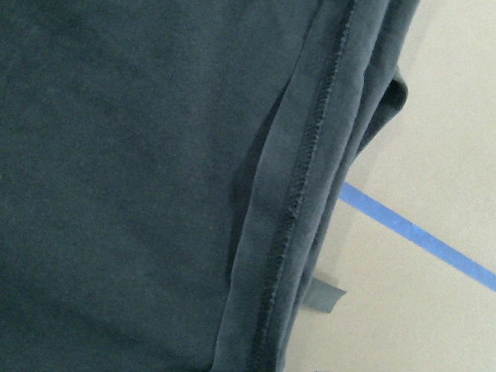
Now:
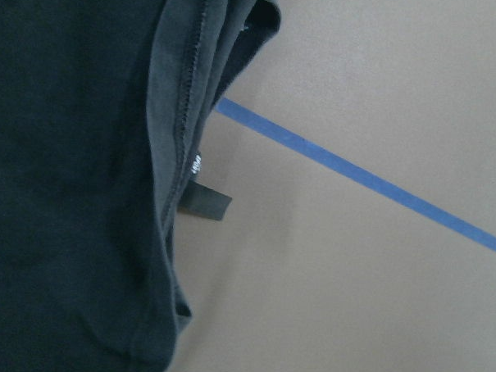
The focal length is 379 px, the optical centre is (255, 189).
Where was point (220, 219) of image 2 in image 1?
[331, 311]
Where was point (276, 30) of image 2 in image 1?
[398, 109]
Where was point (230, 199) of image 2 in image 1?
[343, 292]
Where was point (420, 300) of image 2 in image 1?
out of view
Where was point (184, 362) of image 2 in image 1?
out of view
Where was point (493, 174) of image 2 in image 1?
out of view
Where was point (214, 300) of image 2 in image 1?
out of view
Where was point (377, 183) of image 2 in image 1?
[475, 269]
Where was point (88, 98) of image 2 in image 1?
[214, 184]
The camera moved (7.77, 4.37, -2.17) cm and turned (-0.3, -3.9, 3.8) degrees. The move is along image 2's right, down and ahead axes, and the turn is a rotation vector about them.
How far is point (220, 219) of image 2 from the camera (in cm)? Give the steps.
Same point in image 1: (331, 311)
Lens distortion: small
With the camera's turn undone = (331, 311) rotated by (0.3, 3.9, -3.8) degrees = (366, 305)
Parallax in x = 366 − 220 = 146 px
Pixels from centre = 366 − 255 = 111 px
Depth = (focal length × move right − pixels from centre × move ahead) / parallax = (379 × 7.77 − 111 × (-2.17)) / 146 = (2944.83 − (-240.87)) / 146 = 3185.7 / 146 = 21.8 cm
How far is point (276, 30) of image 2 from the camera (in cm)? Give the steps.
Same point in image 1: (398, 109)
Lens distortion: small
With the camera's turn undone = (398, 109) rotated by (0.3, 3.9, -3.8) degrees = (423, 94)
Parallax in x = 423 − 276 = 147 px
Pixels from centre = 423 − 255 = 168 px
Depth = (focal length × move right − pixels from centre × move ahead) / parallax = (379 × 7.77 − 168 × (-2.17)) / 147 = (2944.83 − (-364.56)) / 147 = 3309.39 / 147 = 22.5 cm
